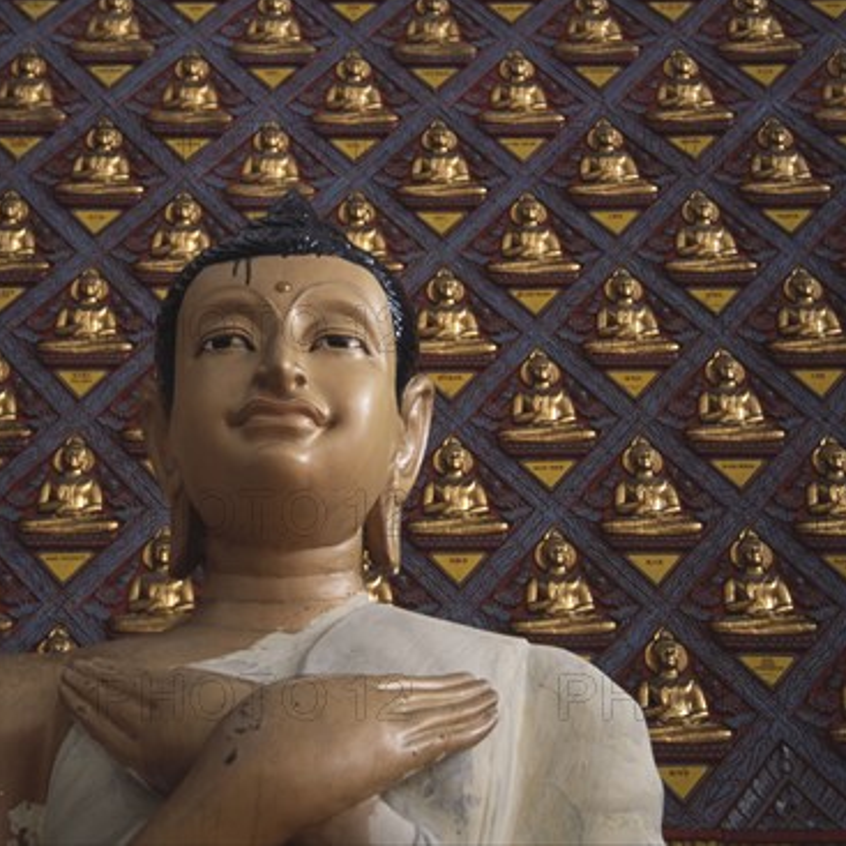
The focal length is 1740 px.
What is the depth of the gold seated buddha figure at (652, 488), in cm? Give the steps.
Edges: (643, 437), (643, 541)
Physical size ≈ 28.8 cm
Apparent size = 541 - 437 = 104 px
Distance from the camera = focal length * physical size / apparent size = 1740 * 28.8 / 104 = 481.8 cm
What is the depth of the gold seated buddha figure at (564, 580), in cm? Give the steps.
Edges: (556, 530), (557, 642)
Physical size ≈ 30.0 cm
Apparent size = sqrt((557 - 556)^2 + (642 - 530)^2) = 112 px
Distance from the camera = focal length * physical size / apparent size = 1740 * 30.0 / 112 = 466.1 cm
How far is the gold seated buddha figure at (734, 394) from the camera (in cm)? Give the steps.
Edges: (725, 349), (725, 453)
Physical size ≈ 29.6 cm
Apparent size = 453 - 349 = 104 px
Distance from the camera = focal length * physical size / apparent size = 1740 * 29.6 / 104 = 495.2 cm
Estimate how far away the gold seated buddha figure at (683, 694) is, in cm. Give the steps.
Edges: (657, 631), (719, 745)
Physical size ≈ 33.2 cm
Apparent size = sqrt((719 - 657)^2 + (745 - 631)^2) = 130 px
Distance from the camera = focal length * physical size / apparent size = 1740 * 33.2 / 130 = 444.4 cm
